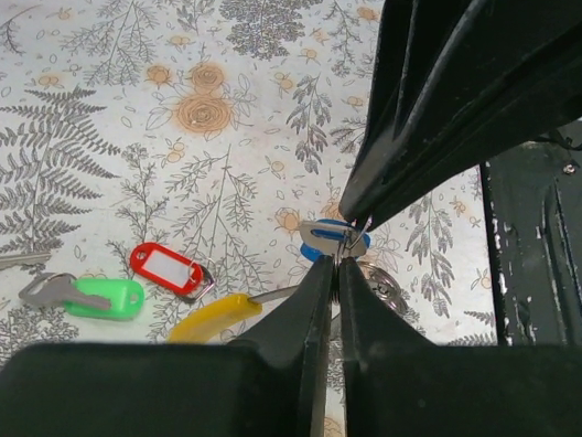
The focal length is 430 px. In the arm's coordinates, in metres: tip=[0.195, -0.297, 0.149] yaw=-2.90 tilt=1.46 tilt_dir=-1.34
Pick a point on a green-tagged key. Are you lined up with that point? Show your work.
Green-tagged key: pixel (125, 292)
Where the gripper would land if lowered vertically: (301, 360)
Offset right in the image ≈ -0.107 m
Offset up in the image ≈ 0.030 m
Image right, in the arm's axes = (cos(yaw), sin(yaw)) = (cos(-2.90), sin(-2.90)) = (-0.971, -0.239)
Image up, in the arm's axes = (-sin(yaw), cos(yaw)) = (0.239, -0.971)
Move = offset right · image right + offset up · image up = -0.107 · (-0.971, -0.239) + 0.030 · (0.239, -0.971) = (0.111, -0.004) m
New position = tip + move = (0.195, -0.297) + (0.111, -0.004) = (0.306, -0.301) m
Length of the move = √(0.111² + (-0.004)²) = 0.111 m
Lined up (within 0.02 m)? 0.111 ≥ 0.02, so no
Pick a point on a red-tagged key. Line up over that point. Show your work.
Red-tagged key: pixel (154, 262)
Where the gripper would land if lowered vertically: (301, 360)
Offset right in the image ≈ -0.097 m
Offset up in the image ≈ 0.055 m
Image right, in the arm's axes = (cos(yaw), sin(yaw)) = (cos(-2.90), sin(-2.90)) = (-0.971, -0.239)
Image up, in the arm's axes = (-sin(yaw), cos(yaw)) = (0.239, -0.971)
Move = offset right · image right + offset up · image up = -0.097 · (-0.971, -0.239) + 0.055 · (0.239, -0.971) = (0.107, -0.030) m
New position = tip + move = (0.195, -0.297) + (0.107, -0.030) = (0.302, -0.327) m
Length of the move = √(0.107² + (-0.030)²) = 0.111 m
Lined up before moving (within 0.02 m)? 0.111 ≥ 0.02, so no
